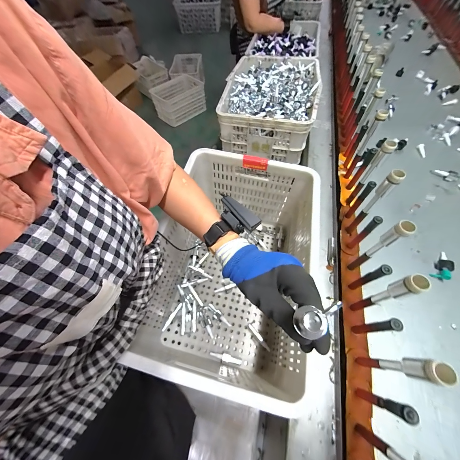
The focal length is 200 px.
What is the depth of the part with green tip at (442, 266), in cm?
51.9
